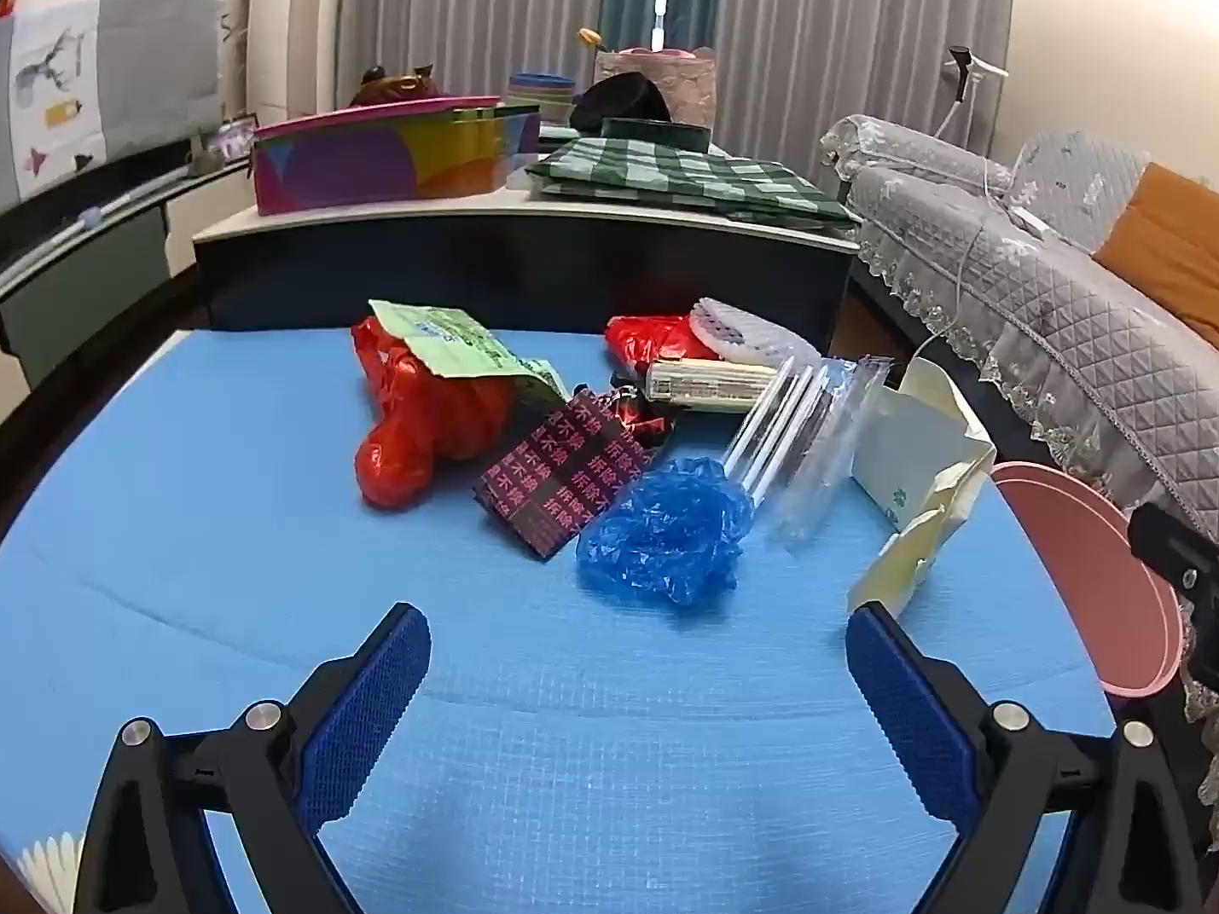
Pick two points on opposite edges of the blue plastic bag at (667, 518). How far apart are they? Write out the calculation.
Physical size ≈ 5.7 cm
Endpoints: (655, 595), (676, 461)
Size in pixels = √((676 - 655)² + (595 - 461)²) = 136 px
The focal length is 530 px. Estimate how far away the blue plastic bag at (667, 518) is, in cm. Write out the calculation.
Distance from the camera = focal length · physical size / size in pixels = 530 · 5.7 / 136 = 22.2 cm
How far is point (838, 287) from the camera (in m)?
0.378
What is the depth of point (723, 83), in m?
1.695
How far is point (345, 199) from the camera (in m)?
0.353
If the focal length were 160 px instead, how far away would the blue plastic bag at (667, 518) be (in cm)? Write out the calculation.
Distance from the camera = focal length · physical size / size in pixels = 160 · 5.7 / 136 = 6.7 cm
